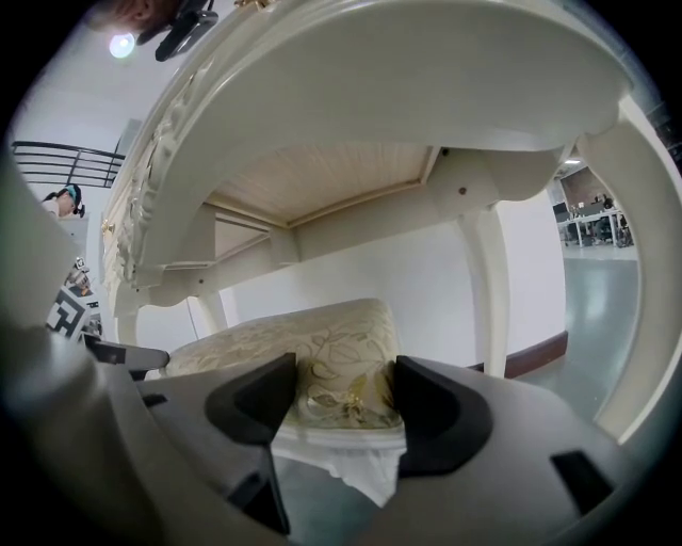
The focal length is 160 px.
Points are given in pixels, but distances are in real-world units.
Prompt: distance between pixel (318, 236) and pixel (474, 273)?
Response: About 42.0 cm

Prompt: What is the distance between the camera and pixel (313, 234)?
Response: About 41.0 cm

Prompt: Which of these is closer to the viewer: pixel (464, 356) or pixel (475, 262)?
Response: Pixel (475, 262)

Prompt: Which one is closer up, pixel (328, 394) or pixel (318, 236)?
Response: Pixel (328, 394)

